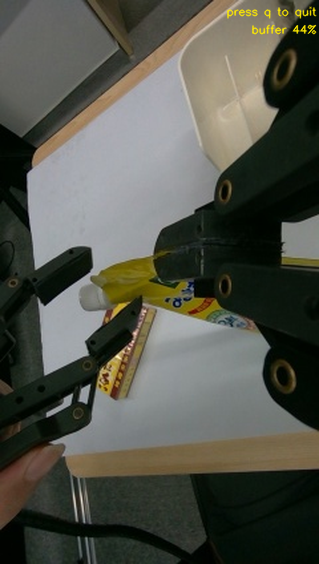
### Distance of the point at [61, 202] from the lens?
19.3 inches

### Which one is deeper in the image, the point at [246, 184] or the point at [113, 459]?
The point at [113, 459]

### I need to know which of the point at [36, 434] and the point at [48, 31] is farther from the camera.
The point at [48, 31]

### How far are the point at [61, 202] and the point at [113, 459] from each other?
15.8 inches

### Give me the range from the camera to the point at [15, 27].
43.8 inches

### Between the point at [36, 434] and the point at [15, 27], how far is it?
60.2 inches

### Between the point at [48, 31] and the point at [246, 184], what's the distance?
60.7 inches

